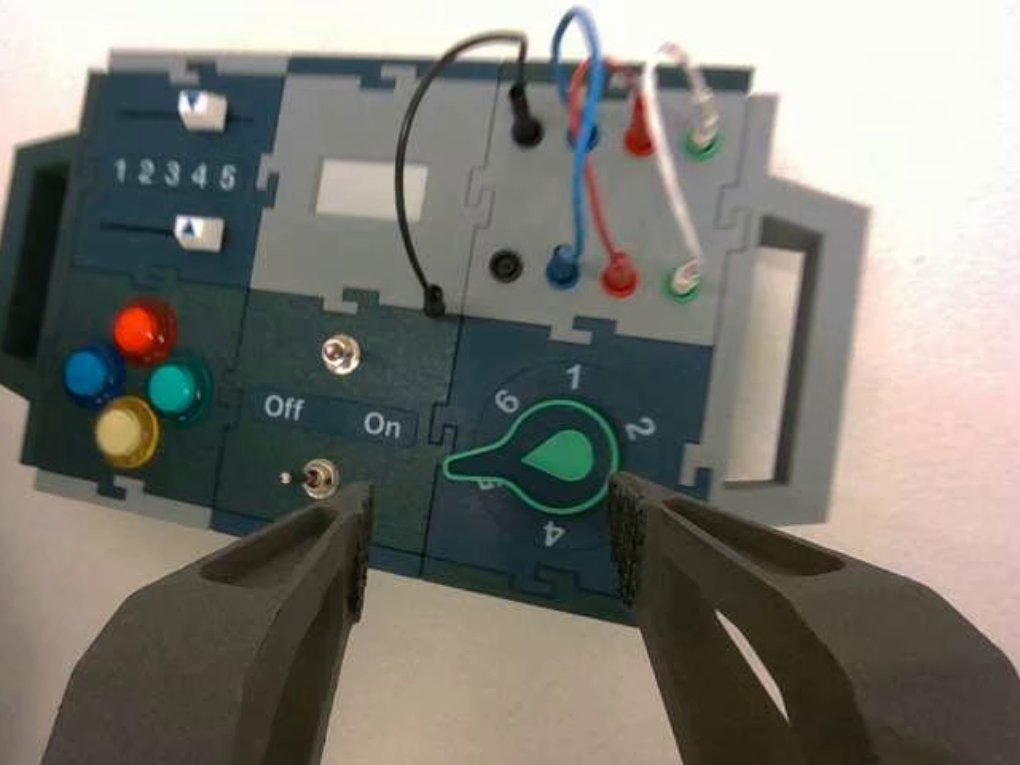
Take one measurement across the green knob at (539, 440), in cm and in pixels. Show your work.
True span ≈ 3.8 cm
Edges: (520, 497), (554, 399)
Span in pixels = sqrt((554 - 520)^2 + (497 - 399)^2) = 104 px
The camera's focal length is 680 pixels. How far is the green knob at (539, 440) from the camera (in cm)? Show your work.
Depth = focal length * true span / span in pixels = 680 * 3.8 / 104 = 24.8 cm
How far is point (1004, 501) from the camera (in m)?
0.30
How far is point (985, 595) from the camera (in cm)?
30.0
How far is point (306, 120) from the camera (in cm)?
30.2
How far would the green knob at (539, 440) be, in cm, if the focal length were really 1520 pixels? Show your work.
Depth = focal length * true span / span in pixels = 1520 * 3.8 / 104 = 55.5 cm
